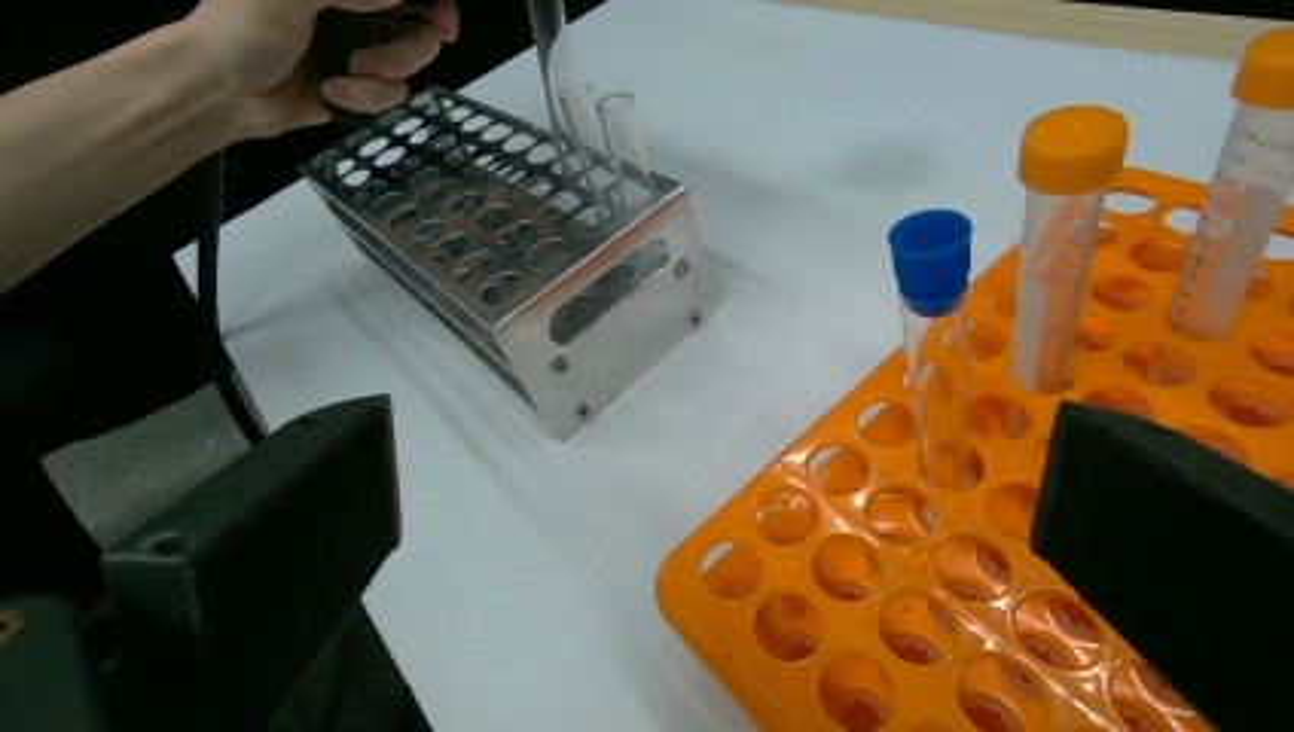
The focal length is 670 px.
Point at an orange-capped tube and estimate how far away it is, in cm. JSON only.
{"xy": [1075, 138], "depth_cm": 14.5}
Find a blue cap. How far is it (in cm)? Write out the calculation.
Position in the image: (932, 233)
Edge pixels: (930, 211), (930, 315)
Span in pixels = 315 - 211 = 104 px
Actual span ≈ 2.2 cm
Distance = focal length × actual span / span in pixels = 670 × 2.2 / 104 = 14.2 cm
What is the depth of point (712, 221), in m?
0.379
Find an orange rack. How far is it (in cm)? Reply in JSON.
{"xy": [859, 596], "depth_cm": 18.4}
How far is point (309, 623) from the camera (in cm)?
6.9
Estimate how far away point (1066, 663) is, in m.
0.156
